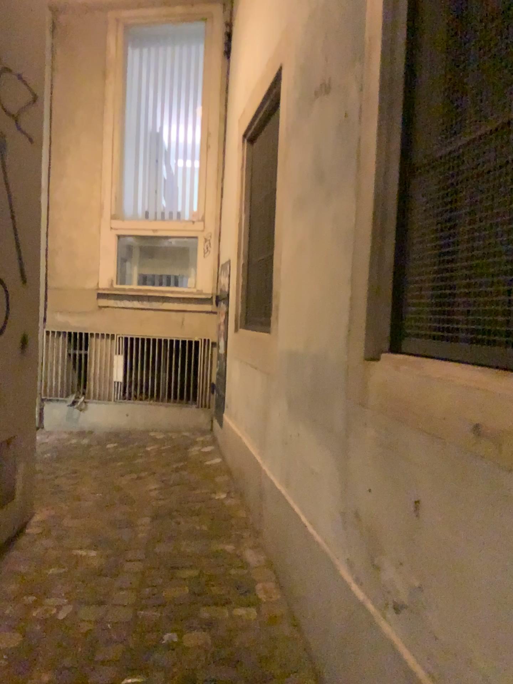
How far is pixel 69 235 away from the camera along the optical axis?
4980mm

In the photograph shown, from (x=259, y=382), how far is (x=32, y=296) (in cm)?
116

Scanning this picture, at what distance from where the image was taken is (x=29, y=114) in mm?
2562

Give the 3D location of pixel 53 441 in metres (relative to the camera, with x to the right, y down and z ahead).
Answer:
(-1.59, 0.83, 4.44)

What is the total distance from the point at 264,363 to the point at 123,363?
2.45 metres

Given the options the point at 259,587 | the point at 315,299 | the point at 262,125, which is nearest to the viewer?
the point at 315,299

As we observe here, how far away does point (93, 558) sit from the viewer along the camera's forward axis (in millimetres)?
2447

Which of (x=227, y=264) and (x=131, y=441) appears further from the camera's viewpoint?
(x=131, y=441)

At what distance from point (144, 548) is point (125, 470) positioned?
47.5 inches

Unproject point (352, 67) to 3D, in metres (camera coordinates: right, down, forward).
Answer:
(0.28, -0.78, 1.66)

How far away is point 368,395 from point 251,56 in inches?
96.0

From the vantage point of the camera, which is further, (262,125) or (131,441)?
(131,441)

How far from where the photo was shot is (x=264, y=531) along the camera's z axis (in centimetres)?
259

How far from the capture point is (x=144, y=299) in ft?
15.9

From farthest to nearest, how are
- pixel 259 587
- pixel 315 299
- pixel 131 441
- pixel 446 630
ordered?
1. pixel 131 441
2. pixel 259 587
3. pixel 315 299
4. pixel 446 630

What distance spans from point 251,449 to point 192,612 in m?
1.01

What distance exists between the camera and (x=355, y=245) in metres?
1.61

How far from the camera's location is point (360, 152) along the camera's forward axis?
5.21 ft

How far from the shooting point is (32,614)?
2.02m

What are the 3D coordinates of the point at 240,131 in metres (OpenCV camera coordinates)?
(-0.09, -1.20, 3.34)

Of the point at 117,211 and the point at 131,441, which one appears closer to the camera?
the point at 131,441

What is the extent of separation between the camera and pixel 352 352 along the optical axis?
1595mm

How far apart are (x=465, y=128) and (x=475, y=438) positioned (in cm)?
65
